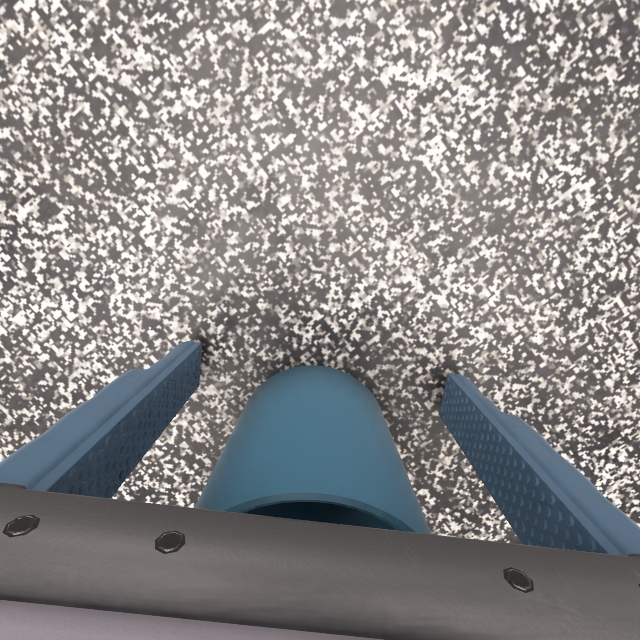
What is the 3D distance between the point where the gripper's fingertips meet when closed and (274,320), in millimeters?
40

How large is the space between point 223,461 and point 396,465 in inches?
2.48

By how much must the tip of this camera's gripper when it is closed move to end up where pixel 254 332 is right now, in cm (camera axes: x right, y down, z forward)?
(-3.6, -2.5, 0.2)

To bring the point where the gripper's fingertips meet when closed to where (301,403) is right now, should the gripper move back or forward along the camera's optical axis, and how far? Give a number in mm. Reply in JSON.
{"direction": "back", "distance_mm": 45}

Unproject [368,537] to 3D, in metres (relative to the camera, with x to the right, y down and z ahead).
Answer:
(0.009, 0.039, 0.071)

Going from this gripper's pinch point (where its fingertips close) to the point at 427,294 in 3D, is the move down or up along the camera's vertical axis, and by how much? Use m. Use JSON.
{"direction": "up", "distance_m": 0.045}

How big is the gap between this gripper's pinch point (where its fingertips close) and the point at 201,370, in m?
0.067

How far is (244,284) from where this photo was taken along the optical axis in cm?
20.2

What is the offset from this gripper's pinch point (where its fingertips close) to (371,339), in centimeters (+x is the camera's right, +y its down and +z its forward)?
(2.6, -2.1, 0.2)

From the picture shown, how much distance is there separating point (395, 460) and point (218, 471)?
0.212 feet

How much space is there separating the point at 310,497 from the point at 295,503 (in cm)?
12.8

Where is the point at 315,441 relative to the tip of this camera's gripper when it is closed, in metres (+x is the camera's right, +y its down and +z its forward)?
(-0.003, 0.009, -0.076)

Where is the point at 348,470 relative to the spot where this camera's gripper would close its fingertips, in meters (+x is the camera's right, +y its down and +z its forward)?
(0.007, 0.014, -0.089)

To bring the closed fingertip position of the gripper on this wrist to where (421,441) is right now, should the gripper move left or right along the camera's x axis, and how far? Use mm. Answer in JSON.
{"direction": "right", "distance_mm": 56}

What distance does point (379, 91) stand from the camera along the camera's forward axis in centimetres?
18.1

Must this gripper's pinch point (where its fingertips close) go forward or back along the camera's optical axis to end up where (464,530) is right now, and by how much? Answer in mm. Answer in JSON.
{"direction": "forward", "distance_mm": 30}

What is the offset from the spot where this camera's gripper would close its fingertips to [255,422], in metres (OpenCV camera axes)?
(-0.027, 0.010, -0.049)

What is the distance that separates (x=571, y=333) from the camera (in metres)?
0.208

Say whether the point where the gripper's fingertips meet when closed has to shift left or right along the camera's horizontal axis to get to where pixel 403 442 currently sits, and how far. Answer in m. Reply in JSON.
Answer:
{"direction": "right", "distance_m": 0.046}

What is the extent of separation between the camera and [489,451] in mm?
151
